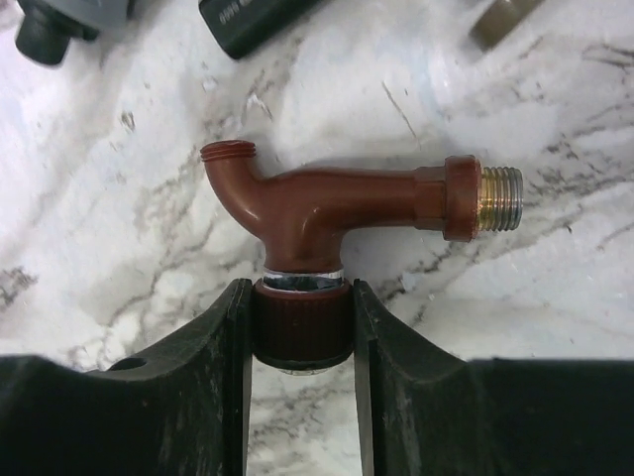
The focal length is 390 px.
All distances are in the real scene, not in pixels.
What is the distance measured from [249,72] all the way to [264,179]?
4.4cm

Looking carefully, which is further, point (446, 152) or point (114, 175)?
point (114, 175)

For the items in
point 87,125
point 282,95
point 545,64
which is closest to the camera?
point 545,64

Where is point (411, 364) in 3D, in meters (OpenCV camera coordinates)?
(0.017, 0.023, 0.072)

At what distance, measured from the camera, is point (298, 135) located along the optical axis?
0.146 m

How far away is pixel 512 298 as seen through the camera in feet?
0.473

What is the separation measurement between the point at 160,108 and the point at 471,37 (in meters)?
0.119

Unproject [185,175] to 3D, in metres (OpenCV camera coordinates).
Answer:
(-0.056, -0.028, 0.162)

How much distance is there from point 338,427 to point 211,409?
11.7cm

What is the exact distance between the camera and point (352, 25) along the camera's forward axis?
0.132 metres

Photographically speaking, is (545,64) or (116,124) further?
(116,124)

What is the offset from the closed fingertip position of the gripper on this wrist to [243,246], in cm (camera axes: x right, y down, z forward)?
(-2.7, -1.7, 1.6)

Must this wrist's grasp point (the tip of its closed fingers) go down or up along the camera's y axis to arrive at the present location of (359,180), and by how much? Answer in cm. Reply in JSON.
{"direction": "up", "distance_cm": 3.8}

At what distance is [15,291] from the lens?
20.4 centimetres

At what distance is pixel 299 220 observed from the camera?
0.412 feet

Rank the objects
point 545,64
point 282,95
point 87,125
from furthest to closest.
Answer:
point 87,125 → point 282,95 → point 545,64

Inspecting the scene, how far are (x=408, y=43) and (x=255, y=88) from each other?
5.7 centimetres

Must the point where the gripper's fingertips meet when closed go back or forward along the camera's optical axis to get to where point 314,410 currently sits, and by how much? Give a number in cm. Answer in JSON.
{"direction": "forward", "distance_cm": 3.0}

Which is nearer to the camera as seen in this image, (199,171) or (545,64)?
(545,64)

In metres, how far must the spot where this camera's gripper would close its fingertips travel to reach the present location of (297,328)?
0.028

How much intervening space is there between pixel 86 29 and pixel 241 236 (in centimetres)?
9.2

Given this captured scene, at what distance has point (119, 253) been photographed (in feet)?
0.594

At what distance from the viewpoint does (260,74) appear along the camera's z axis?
0.472 ft

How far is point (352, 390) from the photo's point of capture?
17.2 centimetres

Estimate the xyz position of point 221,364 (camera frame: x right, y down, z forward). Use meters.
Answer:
(-0.022, 0.028, 0.086)

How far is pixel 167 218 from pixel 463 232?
0.400 ft

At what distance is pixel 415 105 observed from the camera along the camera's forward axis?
134 millimetres
